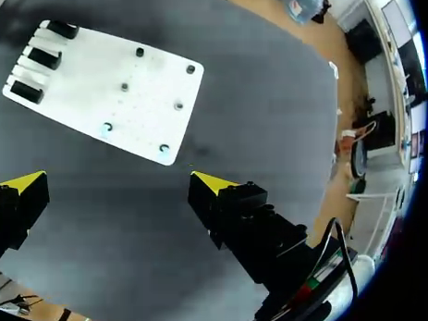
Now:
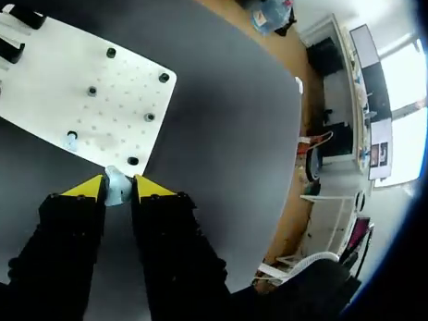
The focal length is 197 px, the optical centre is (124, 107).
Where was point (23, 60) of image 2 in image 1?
[62, 66]
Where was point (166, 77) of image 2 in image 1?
[193, 68]
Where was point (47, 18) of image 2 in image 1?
[80, 29]
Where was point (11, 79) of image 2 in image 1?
[52, 82]
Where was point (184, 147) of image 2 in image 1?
[215, 136]
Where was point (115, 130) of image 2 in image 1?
[147, 121]
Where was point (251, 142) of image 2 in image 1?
[286, 130]
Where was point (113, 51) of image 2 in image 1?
[141, 50]
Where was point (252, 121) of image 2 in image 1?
[286, 108]
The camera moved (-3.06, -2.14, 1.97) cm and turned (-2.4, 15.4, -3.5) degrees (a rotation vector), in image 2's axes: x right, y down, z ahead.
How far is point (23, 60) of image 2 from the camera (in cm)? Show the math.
In image 1: (62, 66)
Lens distortion: too large to triangulate
Depth by eye ~ 23.7 cm
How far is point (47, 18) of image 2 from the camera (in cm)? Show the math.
In image 1: (80, 29)
Lens distortion: too large to triangulate
Depth by eye ~ 25.7 cm
